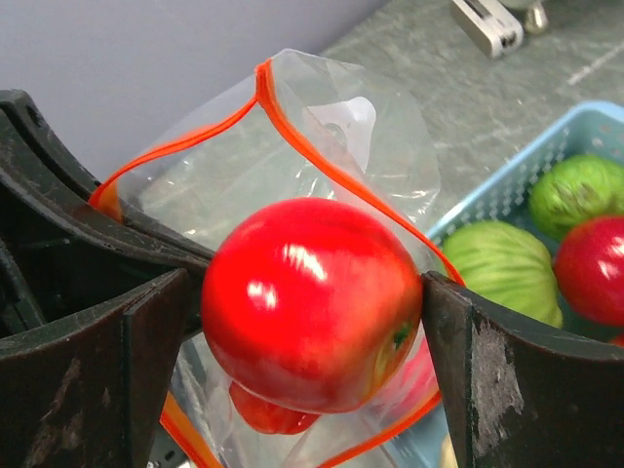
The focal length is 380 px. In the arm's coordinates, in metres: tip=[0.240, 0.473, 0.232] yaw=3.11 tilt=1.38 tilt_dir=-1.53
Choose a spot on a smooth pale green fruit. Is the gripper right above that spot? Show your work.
Smooth pale green fruit: at (501, 260)
Where the gripper would land: (311, 274)
Error right in the picture ~ 0.084 m
Error up in the picture ~ 0.044 m
Picture right, in the arm's axes = (cos(yaw), sin(yaw)) = (cos(3.11), sin(3.11)) = (-1.000, 0.032)
Picture up, in the arm's axes = (-sin(yaw), cos(yaw)) = (-0.032, -1.000)
Move = error right * picture right + error up * picture up = 0.084 * (-1.000, 0.032) + 0.044 * (-0.032, -1.000) = (-0.085, -0.041) m
Target = tip + move = (0.240, 0.473) + (-0.085, -0.041) = (0.155, 0.432) m
Distance to move = sqrt((-0.085)**2 + (-0.041)**2) = 0.094 m
Lined up (within 0.02 m)? 0.094 >= 0.02, so no
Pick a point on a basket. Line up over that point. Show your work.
Basket: at (592, 127)
Where the gripper would land: (311, 274)
Error right in the picture ~ 0.172 m
Error up in the picture ~ 0.154 m
Picture right, in the arm's axes = (cos(yaw), sin(yaw)) = (cos(3.11), sin(3.11)) = (-1.000, 0.032)
Picture up, in the arm's axes = (-sin(yaw), cos(yaw)) = (-0.032, -1.000)
Move = error right * picture right + error up * picture up = 0.172 * (-1.000, 0.032) + 0.154 * (-0.032, -1.000) = (-0.177, -0.148) m
Target = tip + move = (0.240, 0.473) + (-0.177, -0.148) = (0.063, 0.325) m
Distance to move = sqrt((-0.177)**2 + (-0.148)**2) = 0.231 m
Lined up to begin with (within 0.02 m)? 0.231 >= 0.02, so no
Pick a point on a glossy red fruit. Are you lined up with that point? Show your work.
Glossy red fruit: at (265, 416)
Where the gripper would land: (311, 274)
Error right in the picture ~ -0.024 m
Error up in the picture ~ -0.049 m
Picture right, in the arm's axes = (cos(yaw), sin(yaw)) = (cos(3.11), sin(3.11)) = (-1.000, 0.032)
Picture up, in the arm's axes = (-sin(yaw), cos(yaw)) = (-0.032, -1.000)
Move = error right * picture right + error up * picture up = -0.024 * (-1.000, 0.032) + (-0.049) * (-0.032, -1.000) = (0.026, 0.048) m
Target = tip + move = (0.240, 0.473) + (0.026, 0.048) = (0.266, 0.521) m
Distance to move = sqrt(0.026**2 + 0.048**2) = 0.055 m
Lined up (within 0.02 m)? 0.055 >= 0.02, so no
